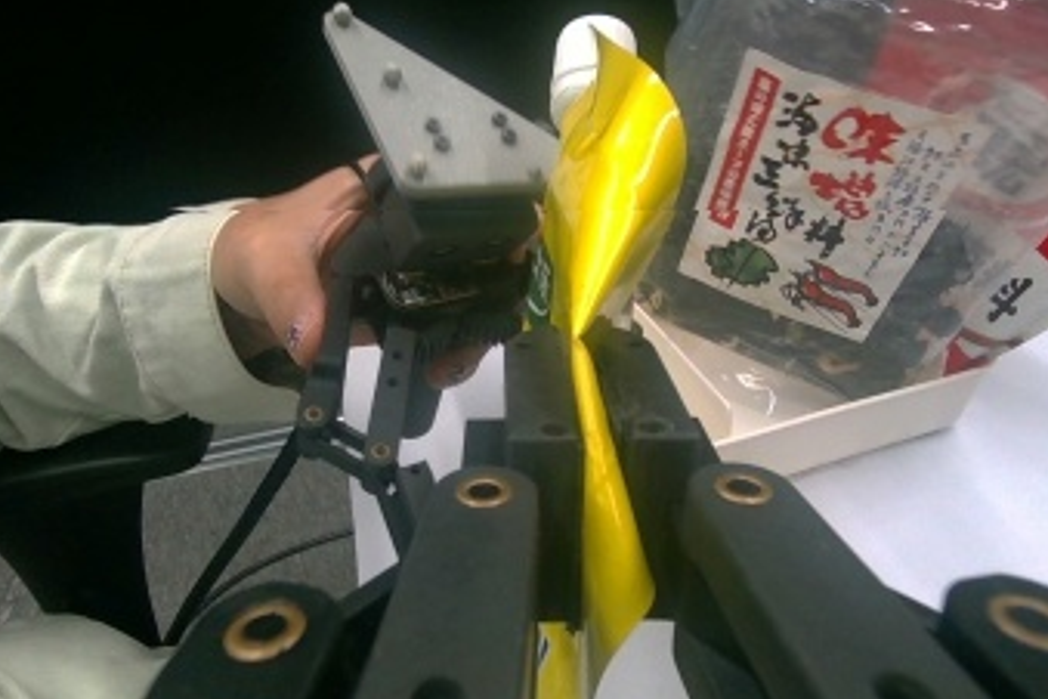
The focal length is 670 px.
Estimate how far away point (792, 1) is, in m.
0.279
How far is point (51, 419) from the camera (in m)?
0.347
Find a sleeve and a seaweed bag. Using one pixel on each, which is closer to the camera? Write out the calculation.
Sleeve: at (44, 329), depth: about 30.9 cm
Seaweed bag: at (916, 94), depth: about 26.5 cm
Depths: 26.5 < 30.9
Closer: seaweed bag
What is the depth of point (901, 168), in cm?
28.0
